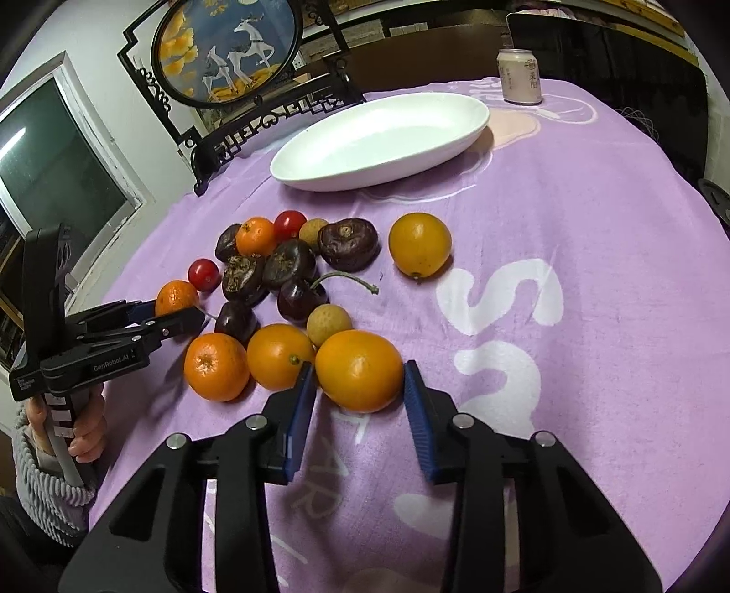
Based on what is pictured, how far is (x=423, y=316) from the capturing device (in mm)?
145

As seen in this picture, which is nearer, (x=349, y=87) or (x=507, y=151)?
(x=507, y=151)

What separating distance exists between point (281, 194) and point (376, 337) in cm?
25.1

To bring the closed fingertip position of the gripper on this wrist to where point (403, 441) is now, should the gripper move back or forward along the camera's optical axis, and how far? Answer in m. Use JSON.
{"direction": "back", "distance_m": 0.019}

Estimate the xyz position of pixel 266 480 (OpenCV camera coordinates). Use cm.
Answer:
(-2.6, 5.0, 6.2)

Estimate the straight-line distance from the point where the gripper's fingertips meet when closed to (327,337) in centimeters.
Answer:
2.6

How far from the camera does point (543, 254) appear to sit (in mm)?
135

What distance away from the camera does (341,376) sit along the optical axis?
0.108 meters

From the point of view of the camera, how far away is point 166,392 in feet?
0.571

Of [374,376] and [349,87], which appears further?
[349,87]

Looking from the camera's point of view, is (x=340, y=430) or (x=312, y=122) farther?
(x=312, y=122)

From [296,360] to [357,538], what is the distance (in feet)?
0.286

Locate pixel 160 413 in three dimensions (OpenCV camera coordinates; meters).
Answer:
(-0.154, 0.089, 0.162)

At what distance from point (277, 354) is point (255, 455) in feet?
0.205

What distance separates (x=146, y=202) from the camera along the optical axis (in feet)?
3.432

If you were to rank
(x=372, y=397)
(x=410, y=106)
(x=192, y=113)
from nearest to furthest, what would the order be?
(x=372, y=397) < (x=410, y=106) < (x=192, y=113)

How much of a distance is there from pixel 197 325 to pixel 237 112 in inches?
57.22

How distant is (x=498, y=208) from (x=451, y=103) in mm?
217

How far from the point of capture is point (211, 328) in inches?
7.83

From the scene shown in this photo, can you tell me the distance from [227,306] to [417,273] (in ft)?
0.405

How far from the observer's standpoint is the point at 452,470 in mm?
62

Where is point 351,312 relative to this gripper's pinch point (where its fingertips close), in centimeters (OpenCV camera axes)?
(-0.6, -2.8, 3.4)

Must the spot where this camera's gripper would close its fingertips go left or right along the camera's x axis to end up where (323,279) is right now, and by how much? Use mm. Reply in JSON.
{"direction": "left", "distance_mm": 24}

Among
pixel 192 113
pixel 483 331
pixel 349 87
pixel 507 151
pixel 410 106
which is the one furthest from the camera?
pixel 192 113

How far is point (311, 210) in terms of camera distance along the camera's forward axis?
0.835 ft

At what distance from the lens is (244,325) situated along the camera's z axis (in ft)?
0.550

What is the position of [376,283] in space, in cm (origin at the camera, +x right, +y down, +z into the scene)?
(0.9, -0.9, 17.1)
